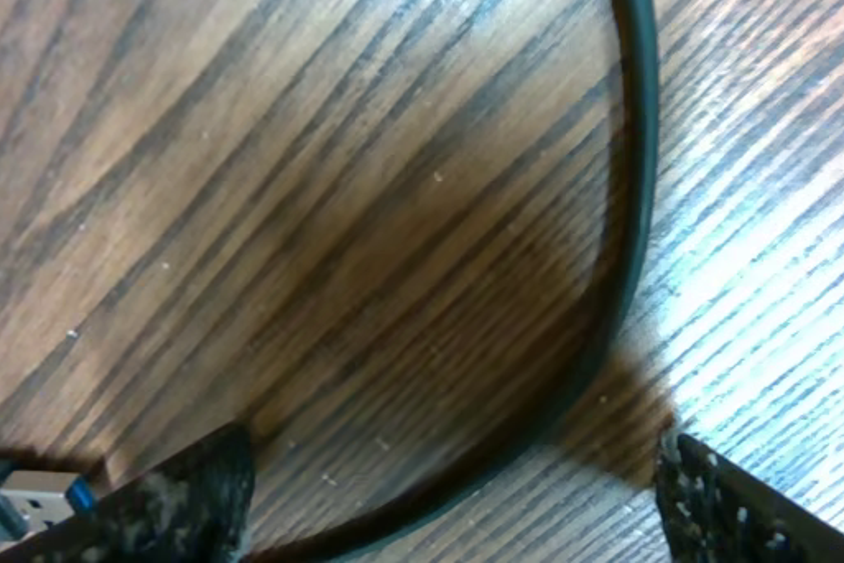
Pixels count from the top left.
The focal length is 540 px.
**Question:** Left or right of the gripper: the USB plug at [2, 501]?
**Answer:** left

